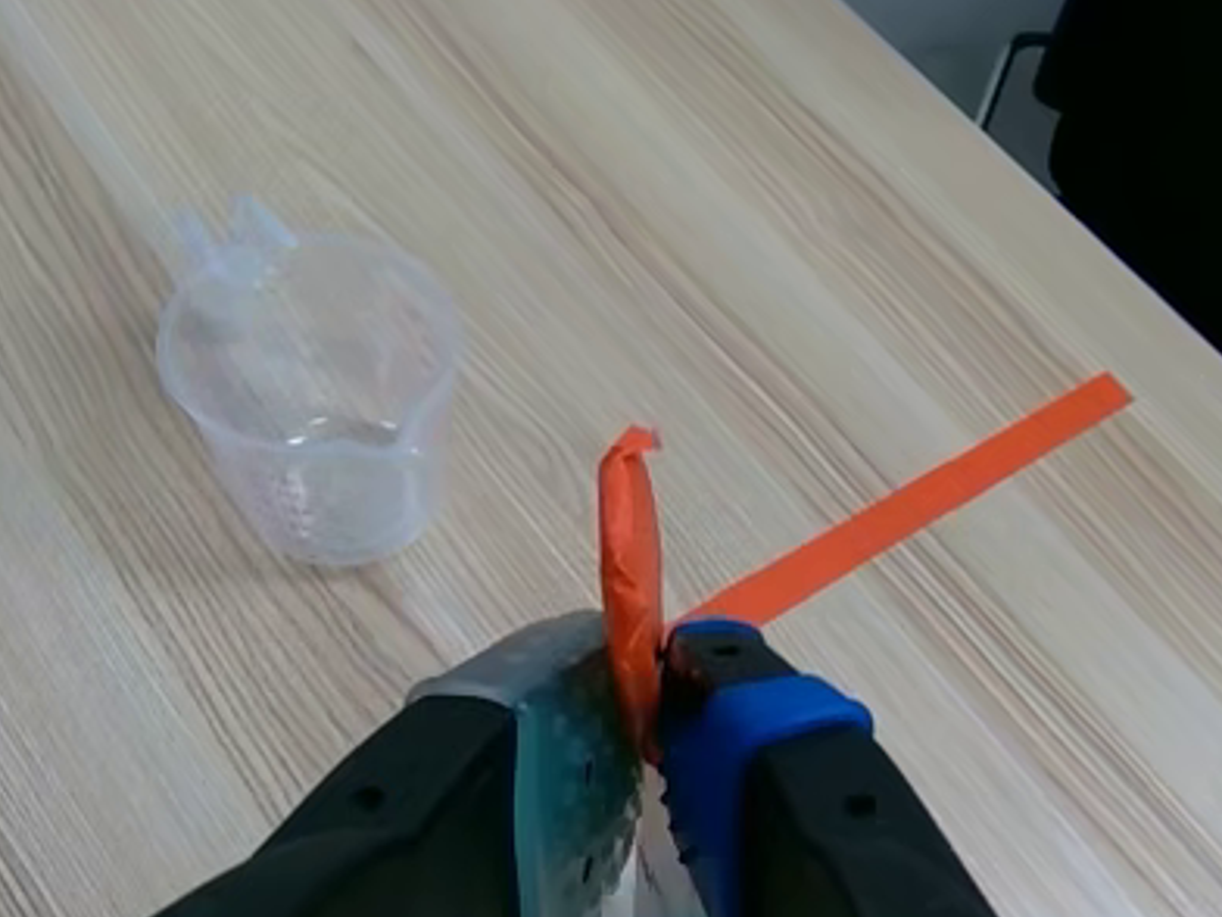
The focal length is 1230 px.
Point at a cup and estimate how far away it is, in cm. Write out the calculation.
Location: (303, 347)
Endpoints: (279, 549), (325, 234)
Size in pixels = sqrt((325 - 279)**2 + (549 - 234)**2) = 318 px
Real size ~ 11.0 cm
Distance = focal length * real size / size in pixels = 1230 * 11.0 / 318 = 42.5 cm
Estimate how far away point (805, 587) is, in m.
0.483
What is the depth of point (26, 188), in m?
0.501
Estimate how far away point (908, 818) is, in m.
0.090
